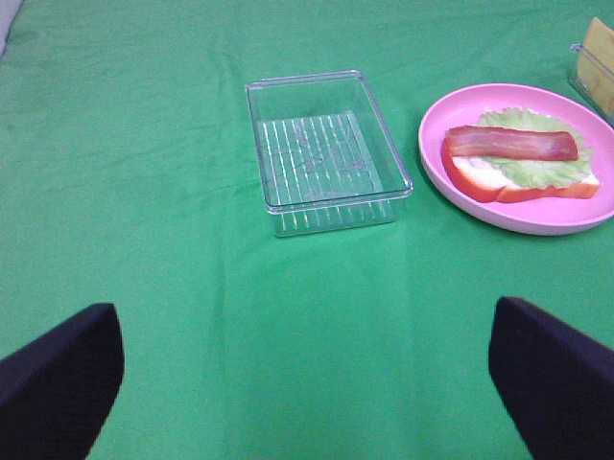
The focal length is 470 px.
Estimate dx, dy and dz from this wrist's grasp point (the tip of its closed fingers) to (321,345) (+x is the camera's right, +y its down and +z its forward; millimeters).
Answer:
(13, 76, 254)

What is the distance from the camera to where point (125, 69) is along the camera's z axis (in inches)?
24.42

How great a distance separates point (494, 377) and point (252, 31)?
65.2 centimetres

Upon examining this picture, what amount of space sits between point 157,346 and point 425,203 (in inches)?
11.00

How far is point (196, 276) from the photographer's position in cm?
41.5

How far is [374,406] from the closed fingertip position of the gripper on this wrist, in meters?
0.256

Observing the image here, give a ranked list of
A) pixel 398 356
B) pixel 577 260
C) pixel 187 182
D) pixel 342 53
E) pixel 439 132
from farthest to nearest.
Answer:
pixel 342 53
pixel 439 132
pixel 187 182
pixel 577 260
pixel 398 356

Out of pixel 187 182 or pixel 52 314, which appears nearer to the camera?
pixel 52 314

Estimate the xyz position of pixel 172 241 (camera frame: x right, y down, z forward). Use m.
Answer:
(-0.123, 0.030, 0.440)

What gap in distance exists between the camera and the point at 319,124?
0.552 metres

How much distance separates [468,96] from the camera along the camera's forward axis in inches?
21.42

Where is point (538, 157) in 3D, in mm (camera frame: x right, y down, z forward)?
(233, -51, 475)

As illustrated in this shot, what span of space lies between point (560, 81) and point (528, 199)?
233 millimetres

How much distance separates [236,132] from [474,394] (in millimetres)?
357

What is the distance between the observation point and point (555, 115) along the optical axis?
0.535 metres

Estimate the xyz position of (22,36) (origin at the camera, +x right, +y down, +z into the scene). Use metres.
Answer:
(-0.395, -0.241, 0.668)

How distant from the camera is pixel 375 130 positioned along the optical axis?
49.7 centimetres

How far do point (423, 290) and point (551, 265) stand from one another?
0.120 meters

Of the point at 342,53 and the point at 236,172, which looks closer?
the point at 236,172

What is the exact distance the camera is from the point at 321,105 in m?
0.554

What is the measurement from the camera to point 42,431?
87 millimetres

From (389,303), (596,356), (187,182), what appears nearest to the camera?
(596,356)

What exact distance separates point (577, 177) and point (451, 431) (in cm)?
27.5

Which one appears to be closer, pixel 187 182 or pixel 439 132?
pixel 187 182

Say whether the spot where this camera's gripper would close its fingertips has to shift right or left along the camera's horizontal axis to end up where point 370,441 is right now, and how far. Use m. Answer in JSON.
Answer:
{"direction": "right", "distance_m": 0.046}

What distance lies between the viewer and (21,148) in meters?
0.520

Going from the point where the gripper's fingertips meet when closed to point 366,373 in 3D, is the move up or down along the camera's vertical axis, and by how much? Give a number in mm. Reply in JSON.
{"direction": "down", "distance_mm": 93}
